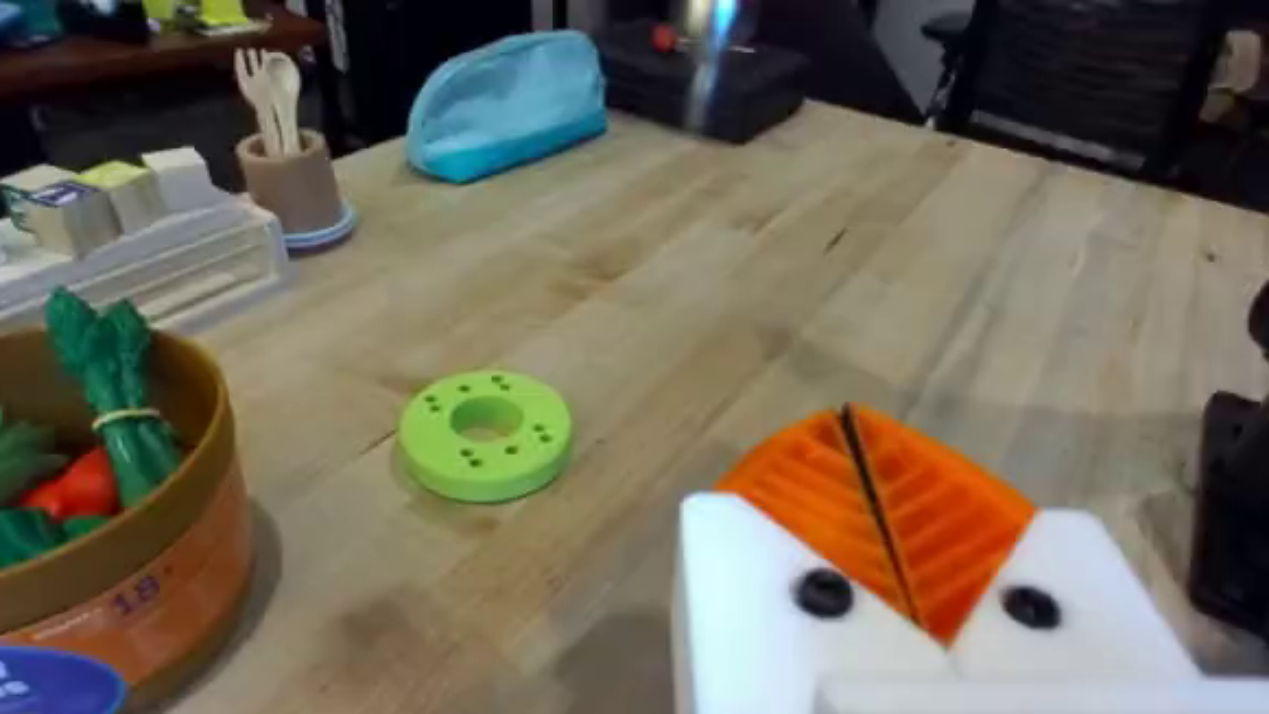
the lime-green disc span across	0.087 meters
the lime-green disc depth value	0.431 meters
